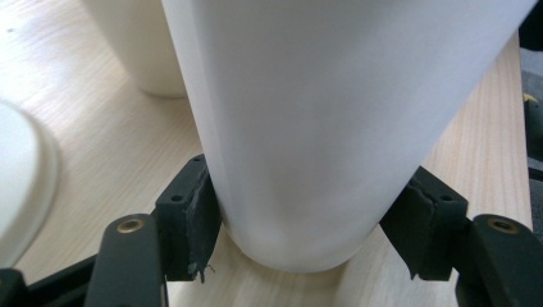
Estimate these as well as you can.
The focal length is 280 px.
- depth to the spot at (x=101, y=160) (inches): 4.8
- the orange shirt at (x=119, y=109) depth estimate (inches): Not in this picture.
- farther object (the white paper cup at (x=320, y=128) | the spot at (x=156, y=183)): spot at (x=156, y=183)
